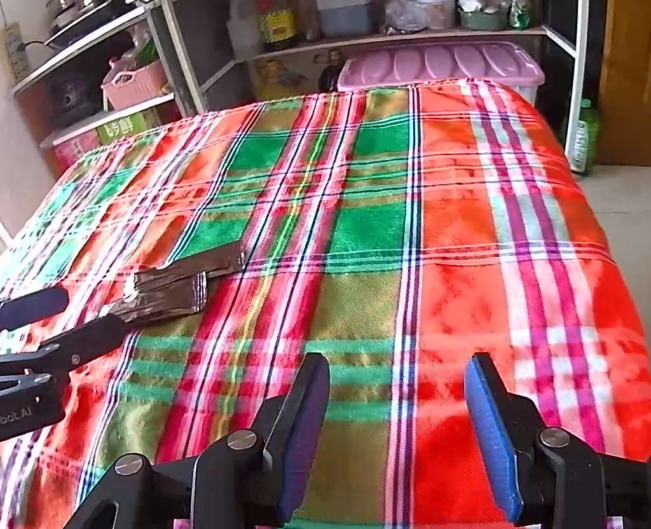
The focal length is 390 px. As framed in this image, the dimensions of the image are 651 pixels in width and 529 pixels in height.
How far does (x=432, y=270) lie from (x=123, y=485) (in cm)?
16.7

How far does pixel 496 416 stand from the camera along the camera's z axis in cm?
8.1

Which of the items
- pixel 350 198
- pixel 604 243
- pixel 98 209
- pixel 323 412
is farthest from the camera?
pixel 98 209

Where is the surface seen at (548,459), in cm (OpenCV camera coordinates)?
(4.5, 4.1, 6.4)

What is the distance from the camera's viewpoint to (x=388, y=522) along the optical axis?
11.9cm

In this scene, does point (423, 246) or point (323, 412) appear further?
point (423, 246)

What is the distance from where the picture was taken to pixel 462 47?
0.988 metres

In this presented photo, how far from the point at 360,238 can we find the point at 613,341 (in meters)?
0.146

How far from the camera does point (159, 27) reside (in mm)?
805

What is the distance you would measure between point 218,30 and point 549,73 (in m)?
1.044

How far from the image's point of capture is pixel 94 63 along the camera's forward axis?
1008mm

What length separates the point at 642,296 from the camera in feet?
2.182

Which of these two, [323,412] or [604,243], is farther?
[604,243]

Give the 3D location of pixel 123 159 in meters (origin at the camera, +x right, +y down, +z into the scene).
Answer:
(-0.251, -0.125, 0.421)

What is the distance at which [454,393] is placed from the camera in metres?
0.147

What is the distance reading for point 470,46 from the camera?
984 millimetres

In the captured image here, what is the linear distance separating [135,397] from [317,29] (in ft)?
3.871

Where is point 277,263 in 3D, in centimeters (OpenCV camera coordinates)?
(-2.8, -0.1, 22.7)

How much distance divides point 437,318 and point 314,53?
1204 millimetres

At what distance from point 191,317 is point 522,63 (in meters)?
1.043

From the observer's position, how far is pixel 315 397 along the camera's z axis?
0.343 ft

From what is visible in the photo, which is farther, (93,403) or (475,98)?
(475,98)

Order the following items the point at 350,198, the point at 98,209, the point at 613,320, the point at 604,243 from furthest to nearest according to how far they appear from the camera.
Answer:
the point at 98,209 → the point at 350,198 → the point at 604,243 → the point at 613,320
